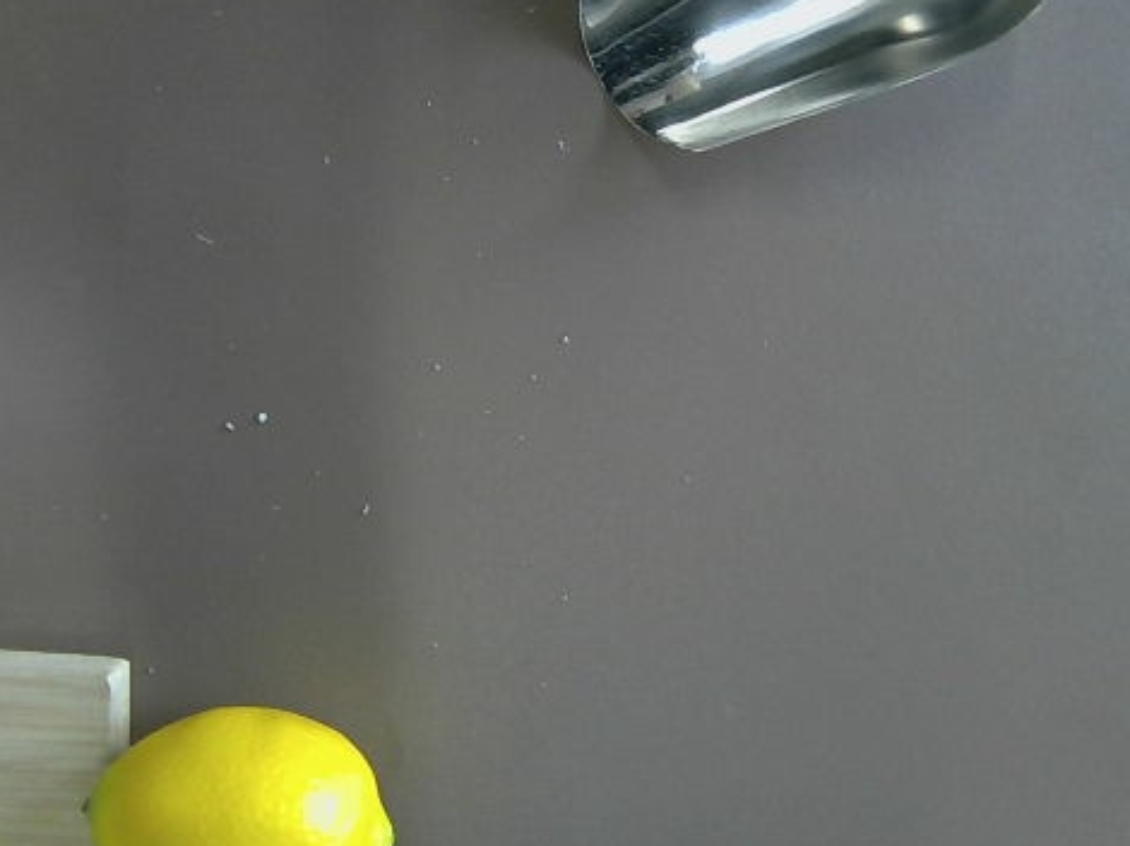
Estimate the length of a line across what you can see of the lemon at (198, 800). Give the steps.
Physical size ~ 8.7 cm
Edges: (92, 800), (381, 800)
Size in pixels = 381 - 92 = 289 px
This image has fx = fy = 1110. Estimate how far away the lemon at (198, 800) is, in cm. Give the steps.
Depth = focal length * physical size / size in pixels = 1110 * 8.7 / 289 = 33.4 cm
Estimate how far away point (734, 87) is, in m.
0.34
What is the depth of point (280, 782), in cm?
32.8
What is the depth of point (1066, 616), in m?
0.38
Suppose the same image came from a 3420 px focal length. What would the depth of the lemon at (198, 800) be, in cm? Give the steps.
Depth = focal length * physical size / size in pixels = 3420 * 8.7 / 289 = 103.0 cm
